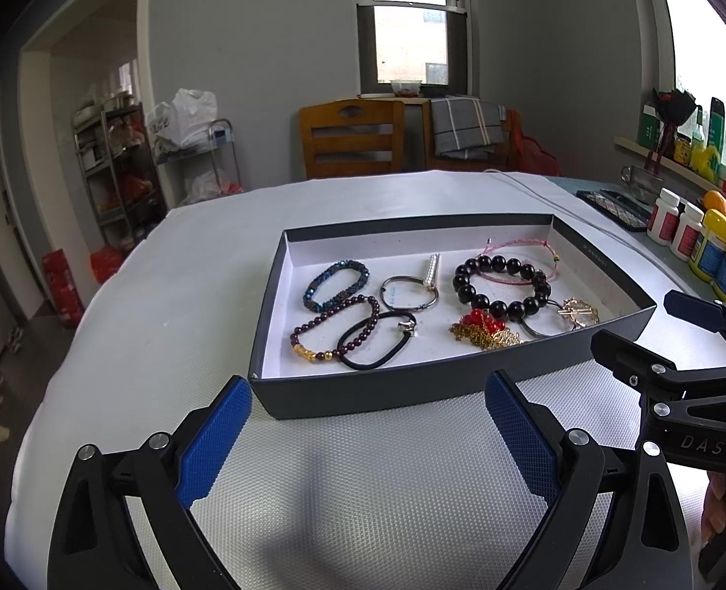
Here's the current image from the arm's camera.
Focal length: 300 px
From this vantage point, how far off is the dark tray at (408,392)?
15.4 centimetres.
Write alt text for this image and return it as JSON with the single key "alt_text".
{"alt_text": "Bracelets and other jewellery laid out in a shallow open box on a white-covered table, seen from behind black gripper fingers with blue pads."}
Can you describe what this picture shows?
A shallow box with a dark rim and pale inside holds several bracelets and other jewellery on a table with a white cover, with black gripper fingers in the foreground and chairs and a window behind.
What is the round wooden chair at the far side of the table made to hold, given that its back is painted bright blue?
The chair back isn't blue; it's brown wood.
